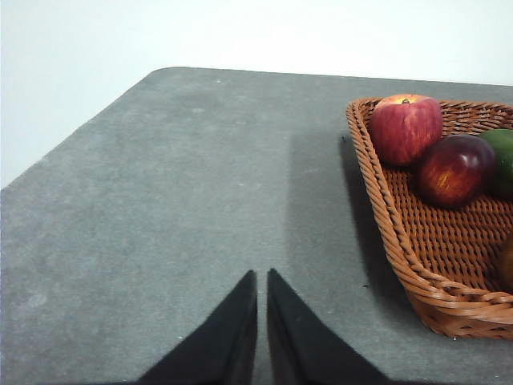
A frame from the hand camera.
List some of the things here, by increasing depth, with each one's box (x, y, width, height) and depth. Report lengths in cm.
- brown wicker basket: [346, 98, 167, 241], 27.6 cm
- red apple: [414, 134, 81, 74], 29.9 cm
- red apple: [370, 94, 72, 72], 34.6 cm

